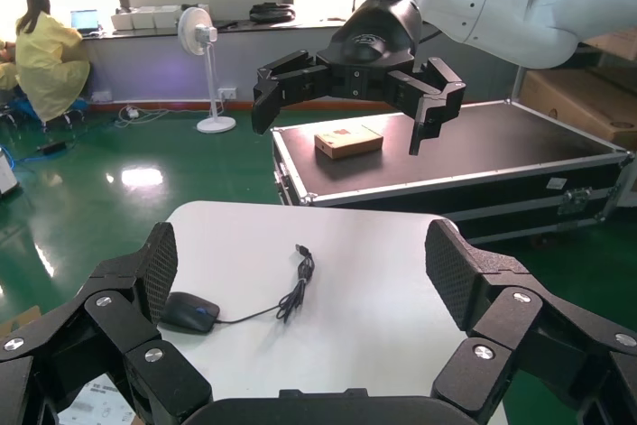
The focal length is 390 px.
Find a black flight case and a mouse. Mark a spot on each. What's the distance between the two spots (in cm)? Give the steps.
Black flight case: at (469, 154), depth ≈ 158.2 cm
Mouse: at (190, 311), depth ≈ 58.5 cm
Offset in the image plane ≈ 99.0 cm
Depth offset = 158.2 - 58.5 = 99.7 cm
Total distance = sqrt(offset in the image plane^2 + depth offset^2) = sqrt(99.0^2 + 99.7^2) = 140.5 cm
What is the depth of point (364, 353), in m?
0.527
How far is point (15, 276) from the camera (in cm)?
192.5
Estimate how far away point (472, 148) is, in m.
1.635
